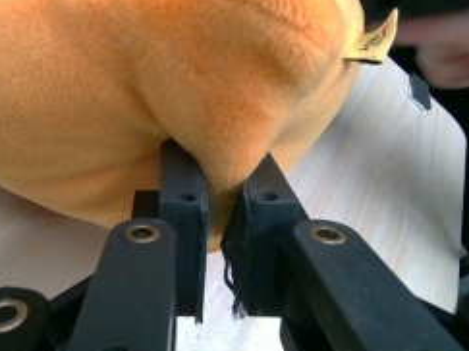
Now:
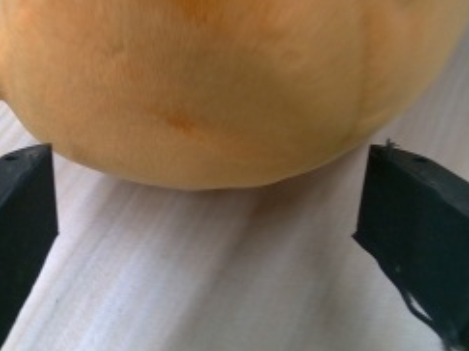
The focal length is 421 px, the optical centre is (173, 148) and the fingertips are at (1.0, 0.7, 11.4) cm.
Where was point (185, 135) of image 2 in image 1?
[88, 151]
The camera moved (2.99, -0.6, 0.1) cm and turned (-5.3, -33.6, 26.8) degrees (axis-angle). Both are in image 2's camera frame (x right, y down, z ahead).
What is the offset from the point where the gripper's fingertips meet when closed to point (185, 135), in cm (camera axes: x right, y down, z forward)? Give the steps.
In image 1: (88, 151)
Lens distortion: small
Without the rotation = (88, 151) rotated by (5.3, 33.6, -26.8) degrees = (337, 91)
Parallax in x = 337 − 185 = 152 px
Pixels from centre = 337 − 173 = 164 px
Depth = (focal length × move right − pixels from centre × move ahead) ÷ parallax = (421 × 2.99 − 164 × 0.1) ÷ 152 = (1258.79 − 16.4) ÷ 152 = 1242.39 ÷ 152 = 8.2 cm
Right of the camera = (x − centre x) × depth ÷ focal length = (185 − 173) × 8.2 ÷ 421 = 0.2 cm
Down from the camera = (y − centre y) × depth ÷ focal length = (135 − 148) × 8.2 ÷ 421 = -0.3 cm
Offset = (right, down, depth) − fingertips = (0.2, -0.3, 8.2) − (1.0, 0.7, 11.4) = (-0.8, -1.0, -3.2) cm
Between the fingers? no
